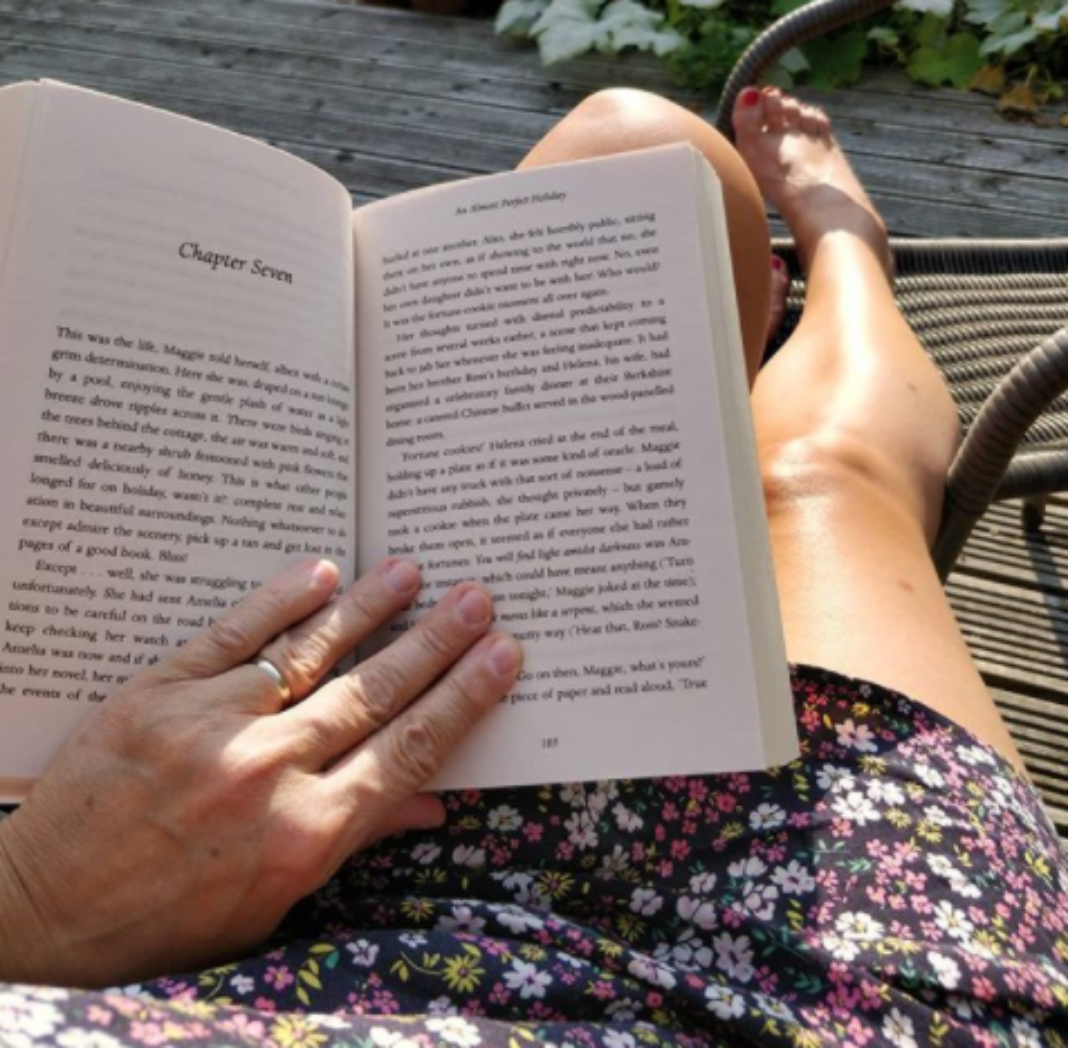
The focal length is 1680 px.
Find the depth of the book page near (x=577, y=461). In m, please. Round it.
0.53

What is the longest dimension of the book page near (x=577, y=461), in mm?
195

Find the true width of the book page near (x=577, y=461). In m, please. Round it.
0.13

